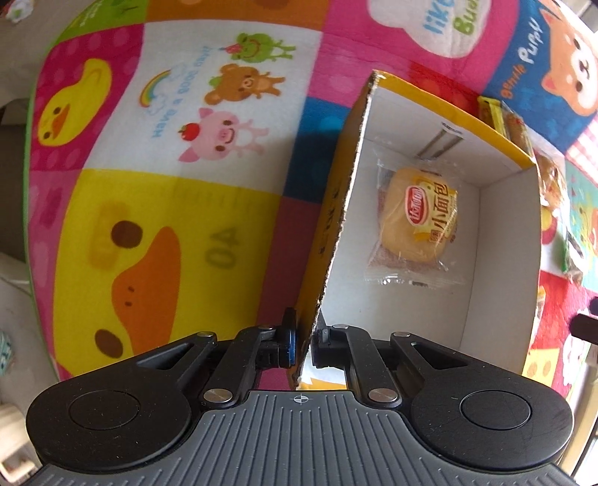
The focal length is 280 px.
In camera coordinates, the wrapped small bread bun at (421, 215) has a depth of 18.1 cm.
Of the patchwork play mat at (168, 187) and the yellow cardboard box at (336, 224), the camera is farther from the patchwork play mat.
The photo places pixel (135, 277) at a depth of 17.9 cm.
A string stretched from the wrapped small bread bun at (421, 215) to the patchwork play mat at (168, 187) would measure 18.5 cm.
The camera sees pixel (112, 46) at a depth of 20.4 cm.
Comparing pixel (434, 103) with pixel (160, 375), the nearer to the camera is pixel (160, 375).
